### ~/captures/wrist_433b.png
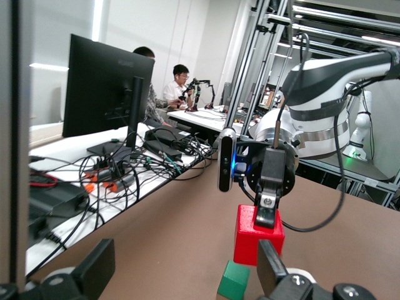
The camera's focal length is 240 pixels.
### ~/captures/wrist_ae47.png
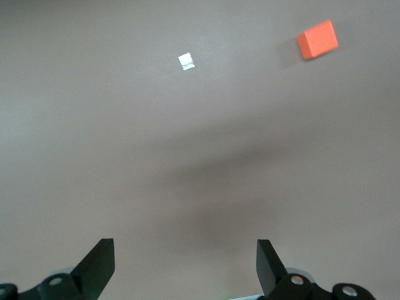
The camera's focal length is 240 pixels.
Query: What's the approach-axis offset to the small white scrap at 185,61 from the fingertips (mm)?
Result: approx. 370 mm
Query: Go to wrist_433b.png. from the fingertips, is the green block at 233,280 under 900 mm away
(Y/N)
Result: Y
